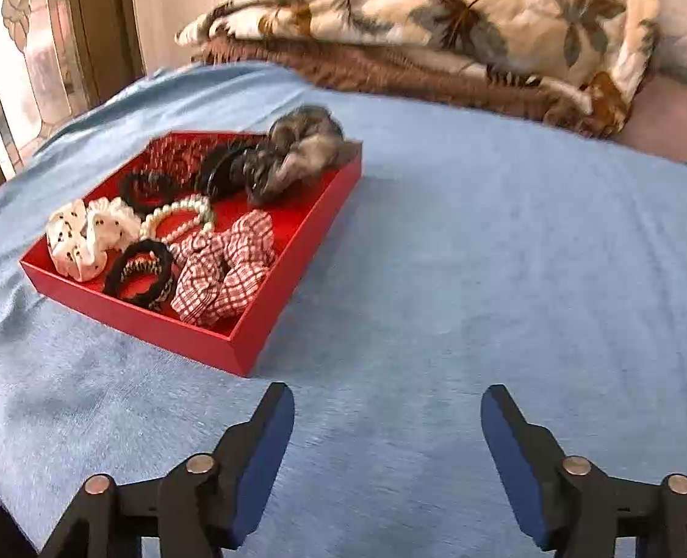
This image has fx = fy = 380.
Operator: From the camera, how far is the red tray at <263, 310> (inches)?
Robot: Around 8.2 inches.
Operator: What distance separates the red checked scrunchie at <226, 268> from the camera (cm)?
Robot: 23.6 centimetres or so.
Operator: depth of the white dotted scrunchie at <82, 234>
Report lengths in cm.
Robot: 26.4 centimetres or so.
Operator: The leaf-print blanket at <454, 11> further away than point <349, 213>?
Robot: Yep.
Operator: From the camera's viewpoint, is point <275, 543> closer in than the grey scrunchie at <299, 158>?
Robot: Yep.
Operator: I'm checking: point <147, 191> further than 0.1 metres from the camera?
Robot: Yep.
